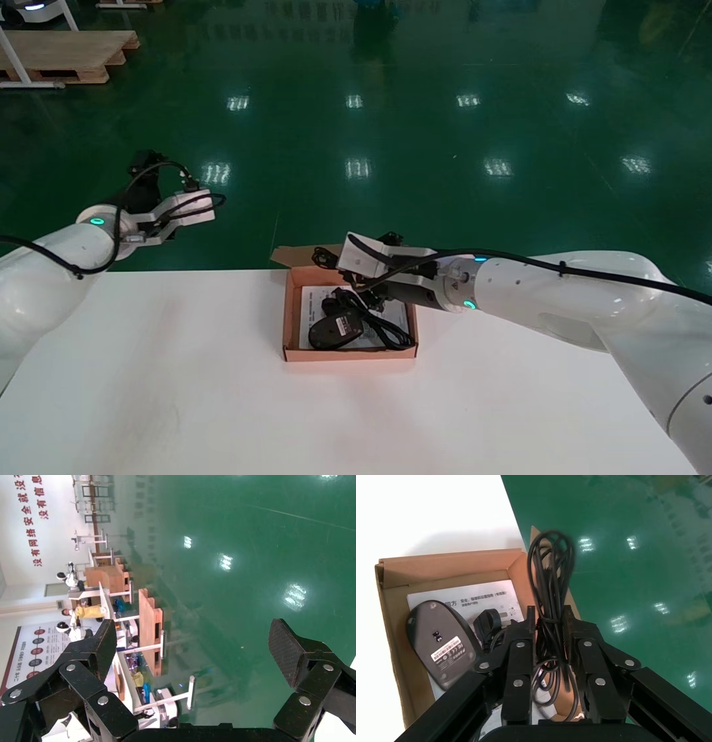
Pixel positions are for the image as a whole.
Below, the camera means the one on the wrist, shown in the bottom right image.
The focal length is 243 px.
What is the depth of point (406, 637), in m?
0.270
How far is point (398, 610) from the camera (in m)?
0.274
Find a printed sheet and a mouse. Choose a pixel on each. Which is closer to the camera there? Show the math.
Printed sheet: pixel (464, 598), depth: about 32.1 cm
Mouse: pixel (441, 642), depth: about 26.3 cm
Comparison: 26.3 < 32.1
Answer: mouse
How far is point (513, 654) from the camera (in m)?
0.106
